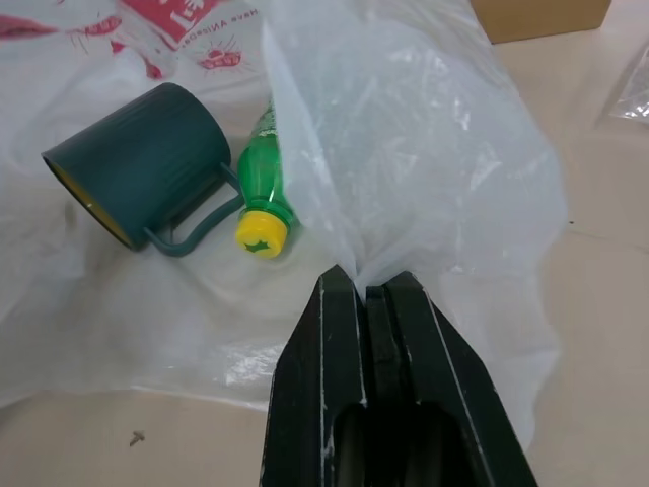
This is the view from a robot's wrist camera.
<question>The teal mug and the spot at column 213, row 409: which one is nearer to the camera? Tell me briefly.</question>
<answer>The spot at column 213, row 409.</answer>
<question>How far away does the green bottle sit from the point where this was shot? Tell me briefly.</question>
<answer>Looks like 23.1 centimetres.</answer>
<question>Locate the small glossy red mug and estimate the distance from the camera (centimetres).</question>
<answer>I can't find the small glossy red mug in this picture.</answer>
